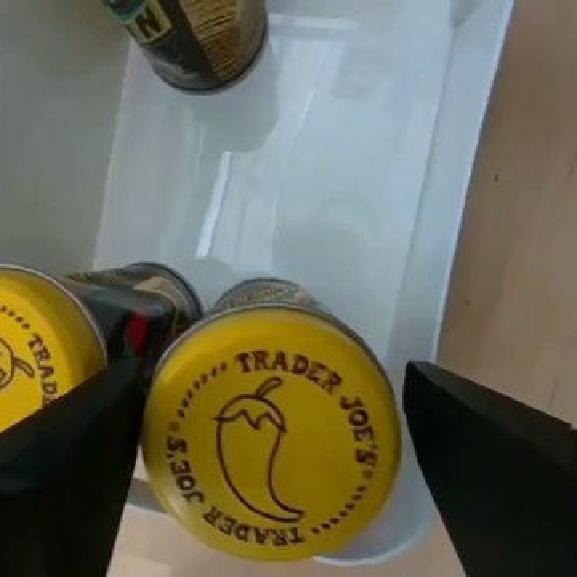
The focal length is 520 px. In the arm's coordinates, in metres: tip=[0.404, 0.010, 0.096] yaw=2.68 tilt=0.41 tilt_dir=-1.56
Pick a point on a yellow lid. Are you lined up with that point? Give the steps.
Yellow lid: at (271, 443)
Going straight down, the gripper lands at: (262, 384)
Gap right in the image ≈ 0.004 m
Gap up in the image ≈ -0.007 m
Image right, in the arm's axes = (cos(yaw), sin(yaw)) = (cos(2.68), sin(2.68)) = (-0.895, 0.445)
Image up, in the arm's axes = (-sin(yaw), cos(yaw)) = (-0.445, -0.895)
Move = gap right * image right + gap up * image up = 0.004 * (-0.895, 0.445) + (-0.007) * (-0.445, -0.895) = (0.000, 0.008) m
Target = tip + move = (0.404, 0.010) + (0.000, 0.008) = (0.404, 0.018) m
Length of the move = sqrt(0.000^2 + 0.008^2) = 0.008 m
Lined up (within 0.02 m)? 0.008 < 0.02, so yes
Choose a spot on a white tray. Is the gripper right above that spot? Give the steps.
White tray: at (290, 177)
Going straight down, the gripper lands at: (262, 384)
Gap right in the image ≈ 0.001 m
Gap up in the image ≈ 0.065 m
Image right, in the arm's axes = (cos(yaw), sin(yaw)) = (cos(2.68), sin(2.68)) = (-0.895, 0.445)
Image up, in the arm's axes = (-sin(yaw), cos(yaw)) = (-0.445, -0.895)
Move = gap right * image right + gap up * image up = 0.001 * (-0.895, 0.445) + 0.065 * (-0.445, -0.895) = (-0.030, -0.058) m
Target = tip + move = (0.404, 0.010) + (-0.030, -0.058) = (0.374, -0.048) m
Length of the move = sqrt((-0.030)^2 + (-0.058)^2) = 0.065 m
Lined up (within 0.02 m)? 0.065 >= 0.02, so no
